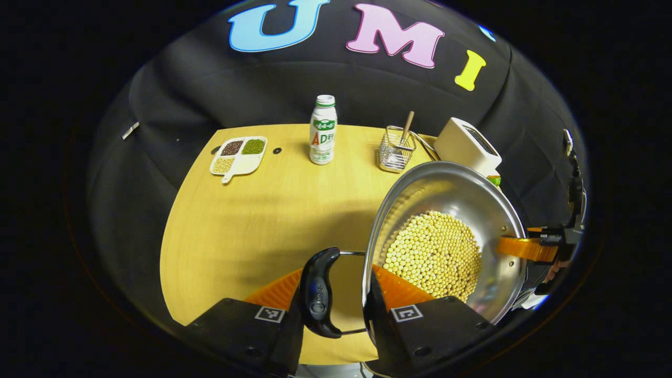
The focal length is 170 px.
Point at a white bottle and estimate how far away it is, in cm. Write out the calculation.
Location: (322, 132)
Endpoints: (309, 129), (336, 130)
Size in the image = √((336 - 309)² + (130 - 129)²) = 27 px
True size ≈ 5.8 cm
Distance = focal length · true size / size in the image = 170 · 5.8 / 27 = 36.5 cm
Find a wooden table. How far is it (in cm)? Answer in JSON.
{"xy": [252, 220], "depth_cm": 32.3}
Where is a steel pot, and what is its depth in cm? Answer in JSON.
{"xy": [446, 193], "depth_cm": 20.0}
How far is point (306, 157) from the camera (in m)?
0.46
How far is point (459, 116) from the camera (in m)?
0.59
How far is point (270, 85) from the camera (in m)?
0.44
